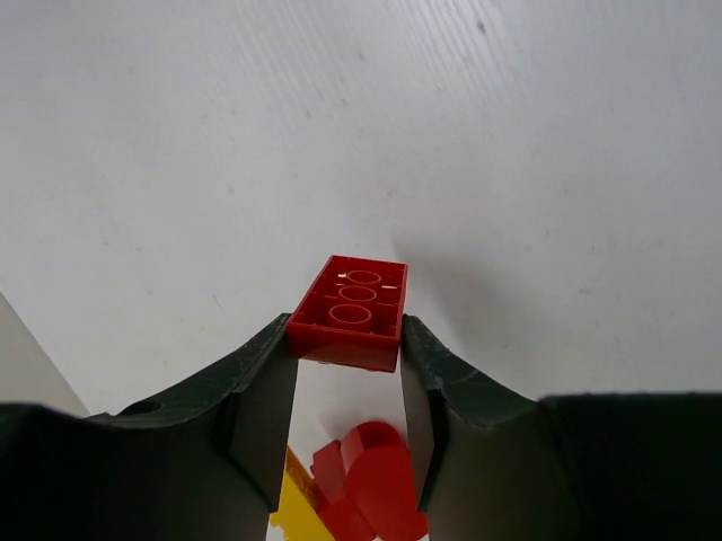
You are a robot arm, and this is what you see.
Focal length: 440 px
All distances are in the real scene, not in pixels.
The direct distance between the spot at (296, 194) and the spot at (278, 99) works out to 0.045 meters.
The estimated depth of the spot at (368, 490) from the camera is 0.234 meters.
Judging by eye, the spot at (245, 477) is 0.081 meters from the camera.
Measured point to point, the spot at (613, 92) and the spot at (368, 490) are 0.213 meters apart.
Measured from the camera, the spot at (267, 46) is 0.193 meters away.
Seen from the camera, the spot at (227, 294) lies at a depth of 0.277 meters.
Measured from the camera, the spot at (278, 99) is 0.202 meters away.
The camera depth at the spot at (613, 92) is 0.148 meters.
